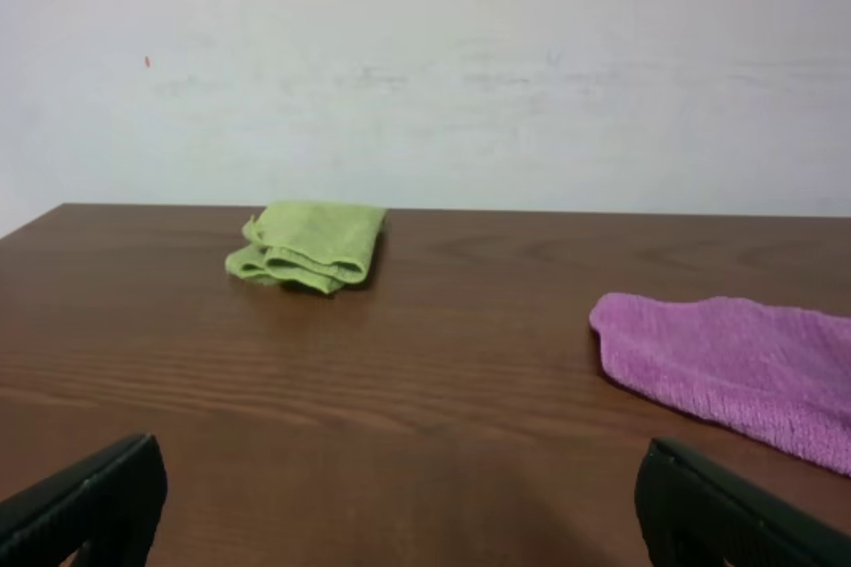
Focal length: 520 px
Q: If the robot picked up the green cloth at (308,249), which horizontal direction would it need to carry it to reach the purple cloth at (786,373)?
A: Right.
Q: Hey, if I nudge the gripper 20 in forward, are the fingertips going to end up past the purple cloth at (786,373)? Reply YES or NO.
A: YES.
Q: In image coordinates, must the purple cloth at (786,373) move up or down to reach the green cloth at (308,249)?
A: Up.
